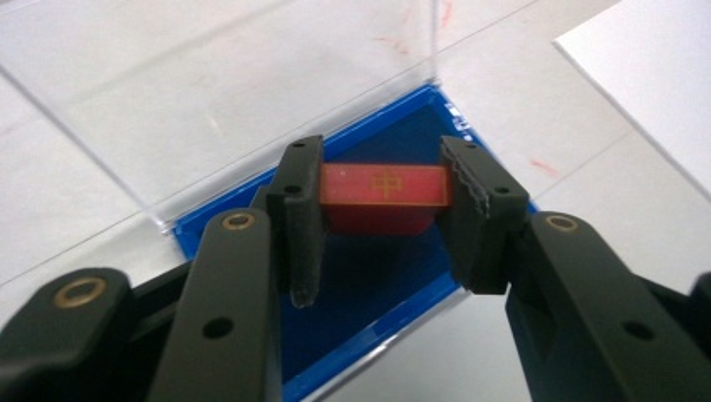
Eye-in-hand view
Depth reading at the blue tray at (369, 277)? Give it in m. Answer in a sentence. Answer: That's 0.14 m.
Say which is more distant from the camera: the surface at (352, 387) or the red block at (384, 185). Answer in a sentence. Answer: The surface at (352, 387) is the farther one.
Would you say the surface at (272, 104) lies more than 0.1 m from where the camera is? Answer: Yes.
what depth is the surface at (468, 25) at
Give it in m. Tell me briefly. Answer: Maybe 0.20 m.
